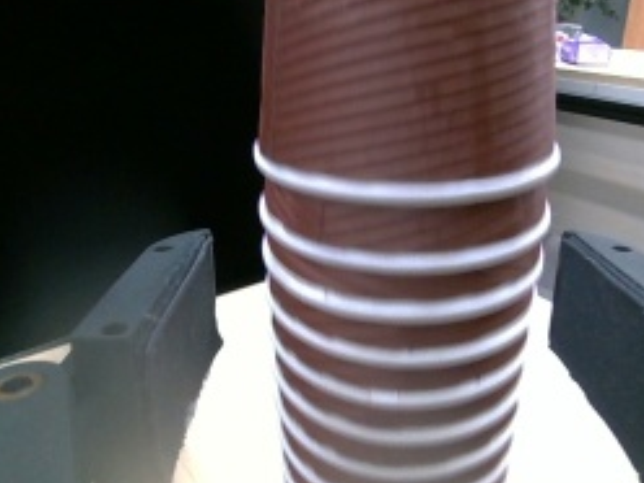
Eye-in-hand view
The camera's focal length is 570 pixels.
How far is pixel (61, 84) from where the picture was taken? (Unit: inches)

45.6 in

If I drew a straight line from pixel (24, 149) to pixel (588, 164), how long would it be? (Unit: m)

1.428 m

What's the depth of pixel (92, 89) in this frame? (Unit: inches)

46.9 in

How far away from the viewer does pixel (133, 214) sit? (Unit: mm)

1335 mm

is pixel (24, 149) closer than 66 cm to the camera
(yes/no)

no

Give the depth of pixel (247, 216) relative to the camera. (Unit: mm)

1487 mm

